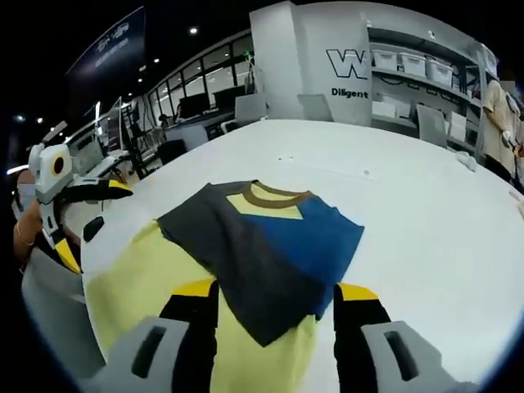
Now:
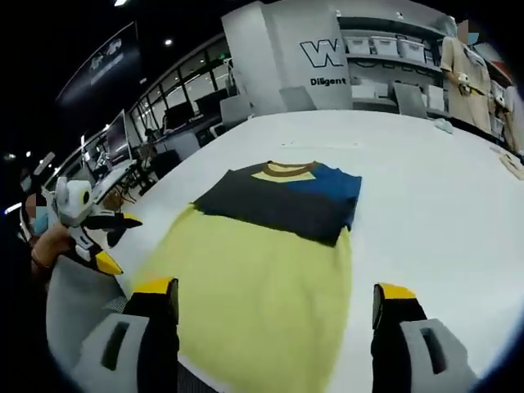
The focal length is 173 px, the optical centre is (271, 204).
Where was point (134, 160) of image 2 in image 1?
[125, 151]
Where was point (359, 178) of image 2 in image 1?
[361, 228]
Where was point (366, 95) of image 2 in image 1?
[386, 113]
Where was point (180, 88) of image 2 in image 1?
[201, 78]
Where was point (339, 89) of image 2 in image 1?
[359, 103]
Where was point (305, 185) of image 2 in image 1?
[285, 228]
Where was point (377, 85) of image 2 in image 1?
[399, 104]
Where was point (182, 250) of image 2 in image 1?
[133, 275]
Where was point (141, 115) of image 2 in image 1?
[159, 99]
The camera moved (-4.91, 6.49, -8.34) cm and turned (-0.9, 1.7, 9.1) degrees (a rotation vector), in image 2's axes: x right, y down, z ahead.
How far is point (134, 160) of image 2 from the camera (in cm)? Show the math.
In image 1: (125, 151)
Lens distortion: too large to triangulate
Depth by eye ≈ 54.6 cm
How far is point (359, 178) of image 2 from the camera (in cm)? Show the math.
In image 1: (361, 228)
Lens distortion: too large to triangulate
Depth by eye ≈ 30.9 cm
